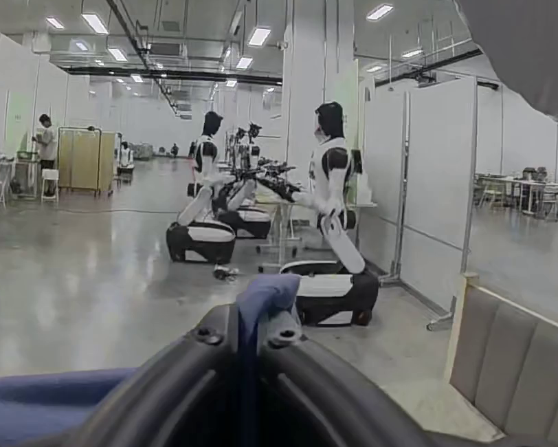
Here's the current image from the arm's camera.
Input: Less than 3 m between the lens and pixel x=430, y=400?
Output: yes
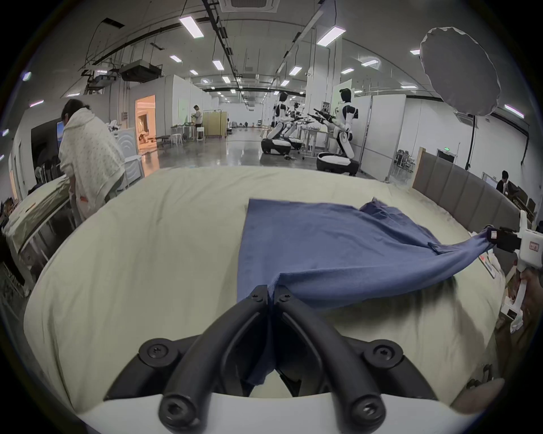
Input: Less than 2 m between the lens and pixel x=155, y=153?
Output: no
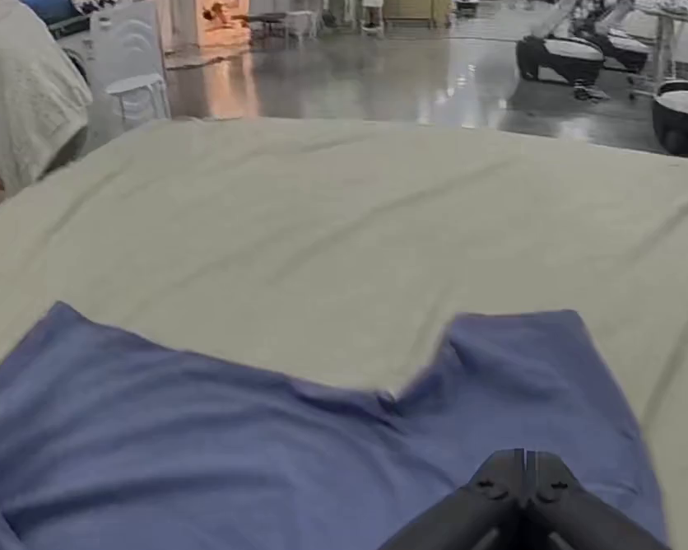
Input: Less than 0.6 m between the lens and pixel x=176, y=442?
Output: yes
